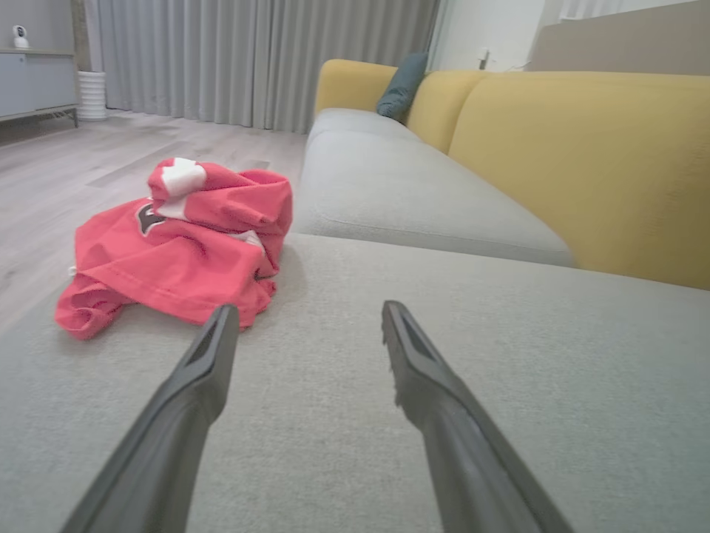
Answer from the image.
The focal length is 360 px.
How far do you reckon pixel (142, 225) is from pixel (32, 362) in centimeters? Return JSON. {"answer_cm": 16.3}
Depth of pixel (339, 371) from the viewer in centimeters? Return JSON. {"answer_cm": 26.9}
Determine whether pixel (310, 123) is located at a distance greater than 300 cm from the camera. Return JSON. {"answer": true}
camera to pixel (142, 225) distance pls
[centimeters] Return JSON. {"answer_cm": 34.5}
